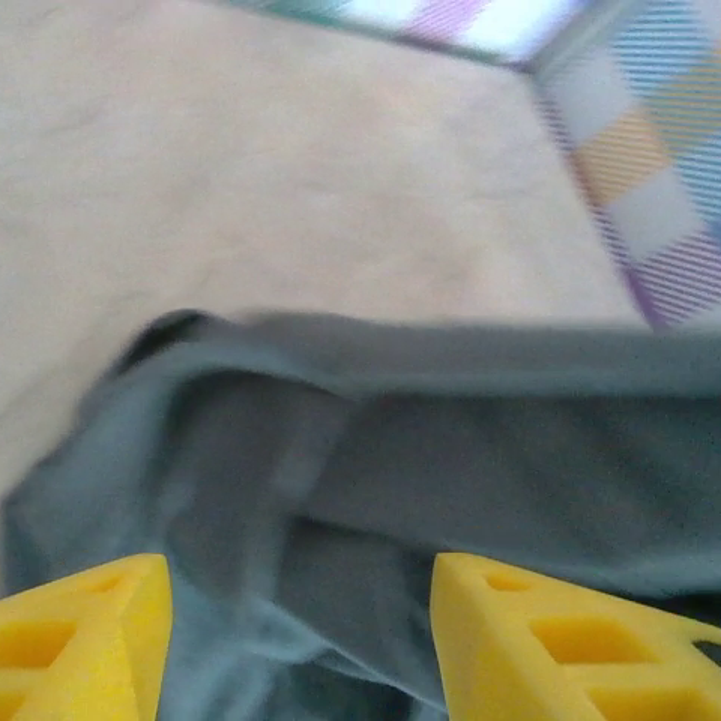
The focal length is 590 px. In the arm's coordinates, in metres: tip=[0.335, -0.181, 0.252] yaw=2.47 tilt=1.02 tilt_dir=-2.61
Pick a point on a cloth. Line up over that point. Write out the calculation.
Cloth: at (580, 424)
Where the gripper would land: (47, 632)
Error right in the image ≈ 0.096 m
Error up in the image ≈ 0.047 m
Image right, in the arm's axes = (cos(yaw), sin(yaw)) = (cos(2.47), sin(2.47)) = (-0.783, 0.622)
Image up, in the arm's axes = (-sin(yaw), cos(yaw)) = (-0.622, -0.783)
Move = error right × image right + error up × image up = 0.096 × (-0.783, 0.622) + 0.047 × (-0.622, -0.783) = (-0.104, 0.023) m
Target = tip + move = (0.335, -0.181) + (-0.104, 0.023) = (0.231, -0.158) m
Distance to move = √((-0.104)² + 0.023²) = 0.107 m
Lined up already (within 0.02 m)? 0.107 ≥ 0.02, so no
